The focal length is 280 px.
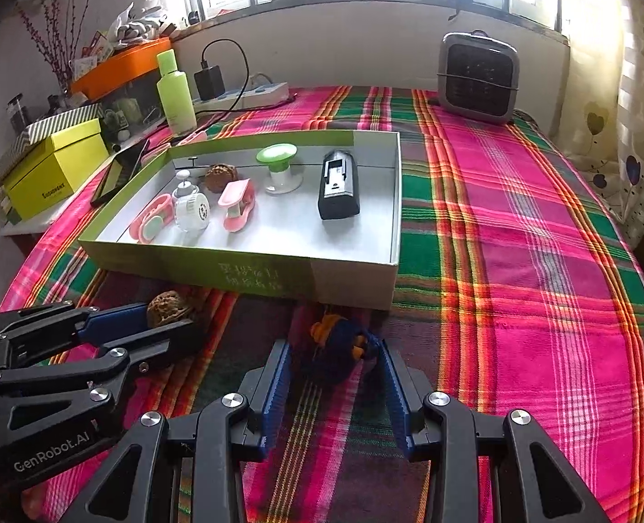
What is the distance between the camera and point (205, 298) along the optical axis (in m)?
0.157

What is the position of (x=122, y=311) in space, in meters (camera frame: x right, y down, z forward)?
(-0.108, 0.025, 0.121)

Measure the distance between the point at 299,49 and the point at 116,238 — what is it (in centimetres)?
54.5

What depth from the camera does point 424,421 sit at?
2.69 inches

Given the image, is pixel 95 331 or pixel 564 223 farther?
pixel 564 223

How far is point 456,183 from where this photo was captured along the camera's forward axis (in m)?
0.208

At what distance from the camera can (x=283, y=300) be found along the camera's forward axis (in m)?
0.149

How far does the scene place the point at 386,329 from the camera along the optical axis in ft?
0.432

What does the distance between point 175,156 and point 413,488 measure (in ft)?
1.100

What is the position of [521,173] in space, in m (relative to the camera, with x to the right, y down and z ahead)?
(0.200, -0.092, 0.220)

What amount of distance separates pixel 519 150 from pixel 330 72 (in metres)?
0.439

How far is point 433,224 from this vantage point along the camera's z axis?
6.95 inches

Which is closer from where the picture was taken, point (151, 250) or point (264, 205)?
point (151, 250)

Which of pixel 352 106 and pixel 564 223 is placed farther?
pixel 352 106

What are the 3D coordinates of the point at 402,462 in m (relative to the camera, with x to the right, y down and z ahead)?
(0.032, 0.081, 0.089)

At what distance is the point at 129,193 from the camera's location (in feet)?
0.704

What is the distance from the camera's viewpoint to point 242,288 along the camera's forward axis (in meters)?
0.150

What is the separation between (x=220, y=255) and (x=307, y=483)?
0.365ft

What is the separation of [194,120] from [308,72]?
295 millimetres

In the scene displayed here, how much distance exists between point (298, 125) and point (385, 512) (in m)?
0.362

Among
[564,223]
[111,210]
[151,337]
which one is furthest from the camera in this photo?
[111,210]

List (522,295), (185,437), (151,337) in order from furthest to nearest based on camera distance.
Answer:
1. (522,295)
2. (151,337)
3. (185,437)

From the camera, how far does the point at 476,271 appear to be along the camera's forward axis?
14.8 centimetres
